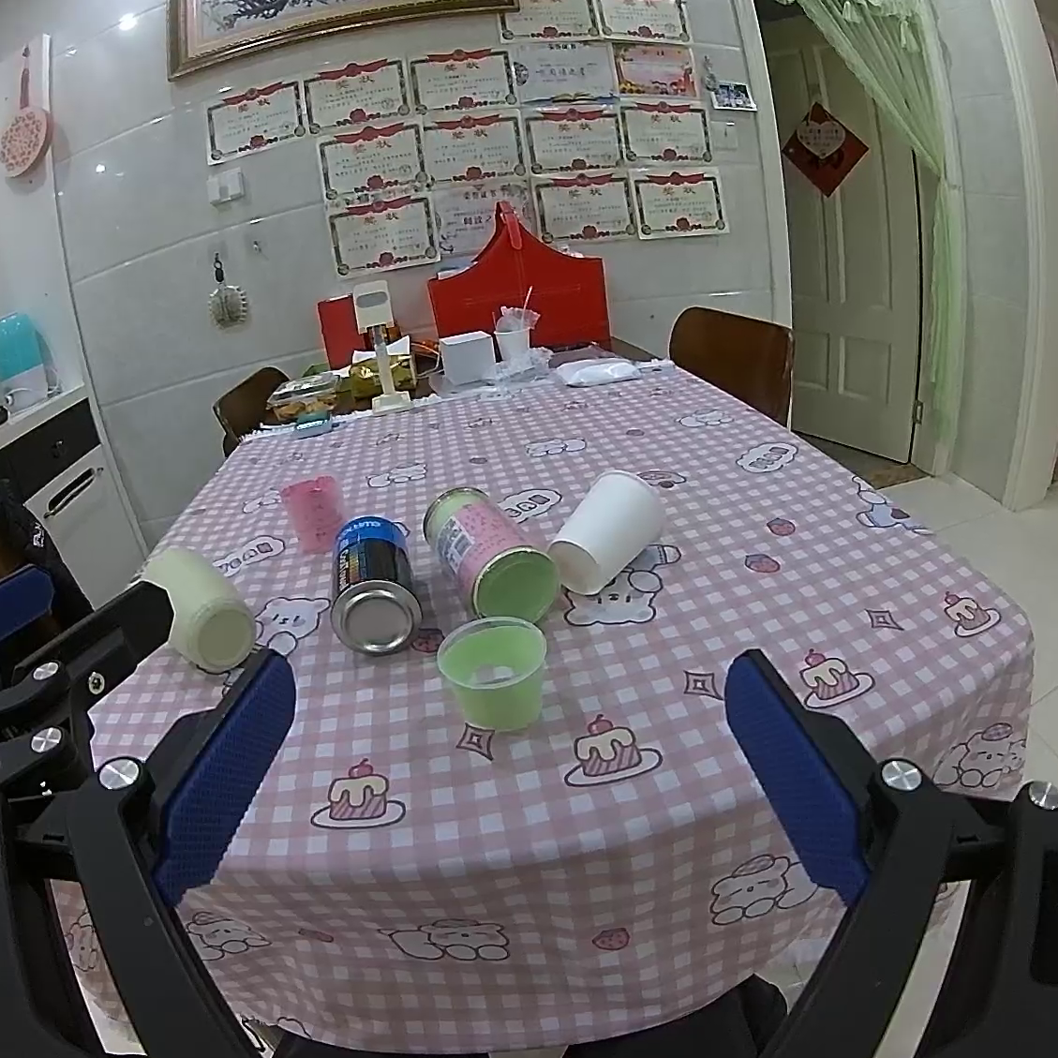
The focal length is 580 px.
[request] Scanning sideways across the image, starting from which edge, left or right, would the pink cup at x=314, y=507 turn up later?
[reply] right
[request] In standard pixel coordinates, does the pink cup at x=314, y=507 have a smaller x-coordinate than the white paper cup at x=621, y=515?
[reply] yes
